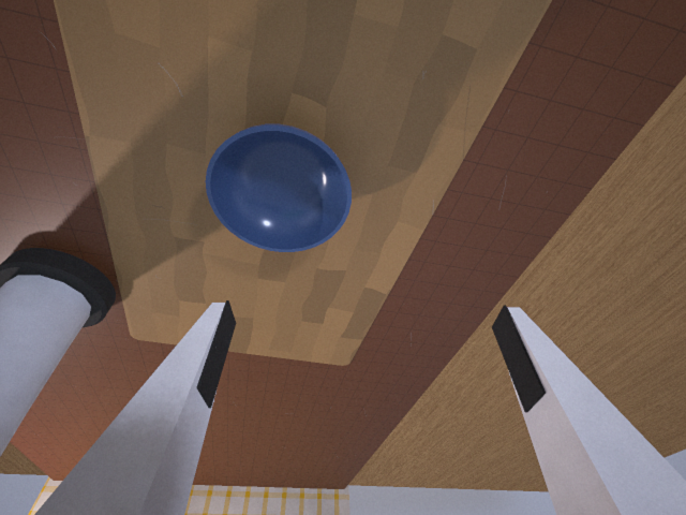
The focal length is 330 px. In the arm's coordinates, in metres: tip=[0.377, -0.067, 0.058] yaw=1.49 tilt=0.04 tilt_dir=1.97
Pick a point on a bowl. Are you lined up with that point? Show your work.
Bowl: at (279, 188)
Going straight down, the gripper lands at: (348, 148)
Gap right in the image ≈ -0.052 m
Gap up in the image ≈ -0.030 m
Image right, in the arm's axes = (cos(yaw), sin(yaw)) = (cos(1.49), sin(1.49)) = (0.081, 0.997)
Image up, in the arm's axes = (-sin(yaw), cos(yaw)) = (-0.997, 0.081)
Move = gap right * image right + gap up * image up = -0.052 * (0.081, 0.997) + (-0.030) * (-0.997, 0.081) = (0.026, -0.054) m
New position = tip + move = (0.377, -0.067) + (0.026, -0.054) = (0.403, -0.121) m
Length of the move = sqrt(0.026^2 + (-0.054)^2) = 0.060 m
Lined up (within 0.02 m)? 0.060 >= 0.02, so no
